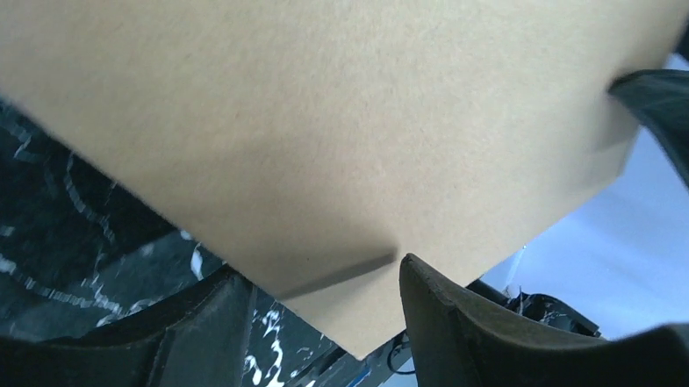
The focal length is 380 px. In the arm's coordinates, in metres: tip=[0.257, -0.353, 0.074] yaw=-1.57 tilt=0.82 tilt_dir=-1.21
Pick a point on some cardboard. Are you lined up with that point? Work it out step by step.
Cardboard: at (344, 133)
Spot straight below the gripper: (327, 259)
Error right in the image ≈ -0.007 m (as if seen from straight overhead; perspective puts the point's pixel right of the landing spot)
Error up in the image ≈ 0.059 m
Image right, in the arm's axes = (cos(yaw), sin(yaw)) = (cos(-1.57), sin(-1.57)) = (0.001, -1.000)
Image up, in the arm's axes = (-sin(yaw), cos(yaw)) = (1.000, 0.001)
Move = error right × image right + error up × image up = -0.007 × (0.001, -1.000) + 0.059 × (1.000, 0.001) = (0.059, 0.007) m
Goal = tip + move = (0.257, -0.353) + (0.059, 0.007) = (0.316, -0.346) m
Distance to move = √(0.059² + 0.007²) = 0.059 m
Lined up (within 0.02 m)? 0.059 ≥ 0.02, so no
